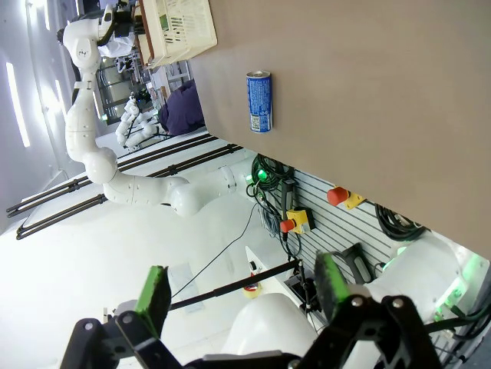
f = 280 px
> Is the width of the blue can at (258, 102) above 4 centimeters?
Yes.
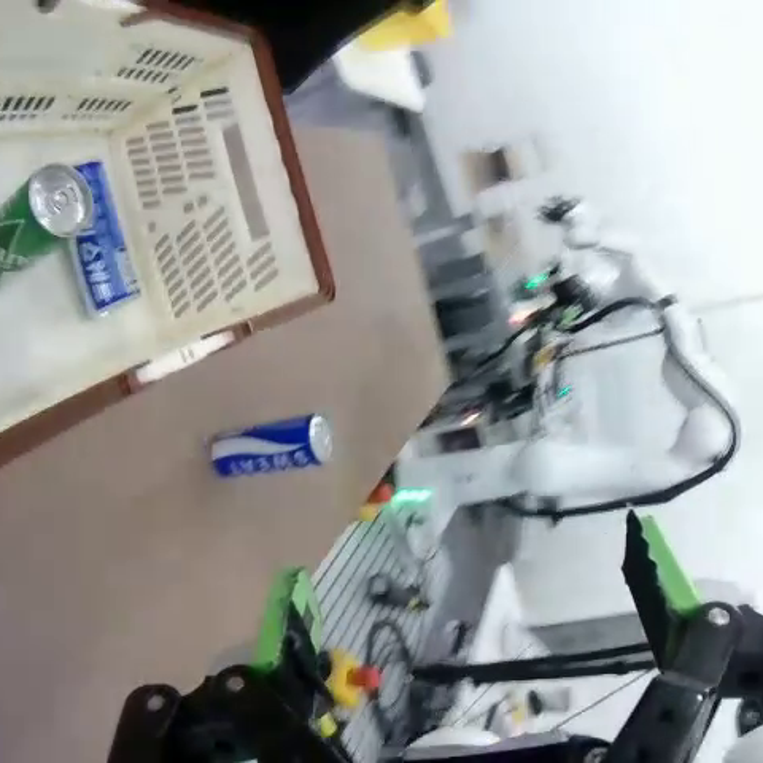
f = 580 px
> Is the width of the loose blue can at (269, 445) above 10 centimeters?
No.
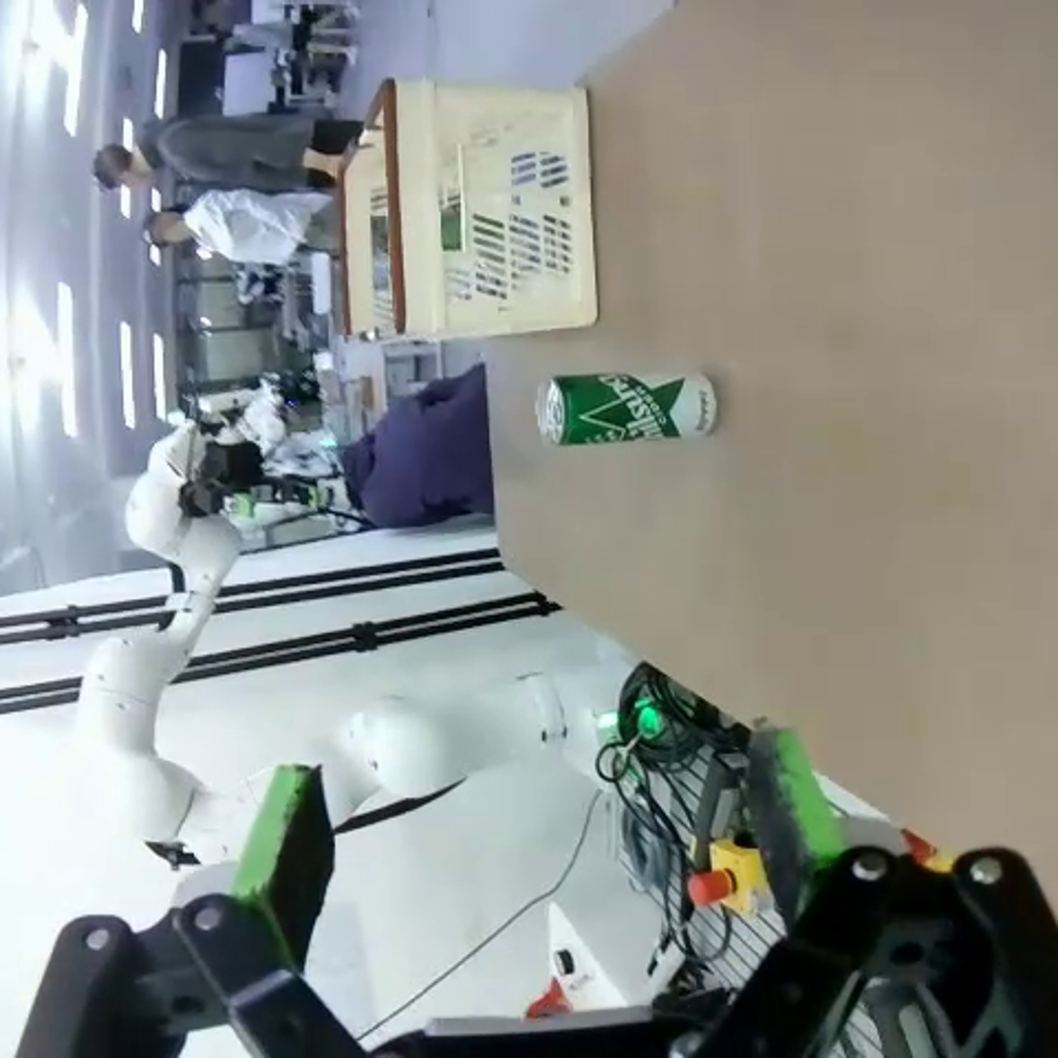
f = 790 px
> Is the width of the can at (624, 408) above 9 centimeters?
No.
